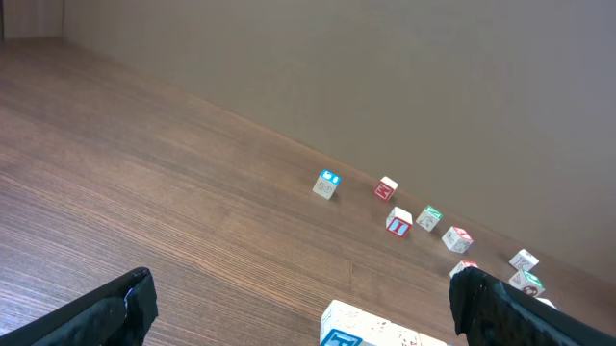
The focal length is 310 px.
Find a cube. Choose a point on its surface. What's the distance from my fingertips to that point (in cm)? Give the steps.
Where the fingertips would meet: at (306, 284), depth: about 9.5 cm
Cube: at (328, 182), depth: about 48.2 cm
Forward = object depth - fingertip depth = 48.2 - 9.5 = 38.7 cm
Right of the fingertips: about 3.1 cm
Down from the fingertips: about -2.1 cm
Total distance = sqrt(forward^2 + right^2 + down^2) = sqrt(38.7^2 + 3.1^2 + (-2.1)^2) = 38.9 cm
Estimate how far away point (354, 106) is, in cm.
58.3
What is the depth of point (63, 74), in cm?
48.4
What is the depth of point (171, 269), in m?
0.281
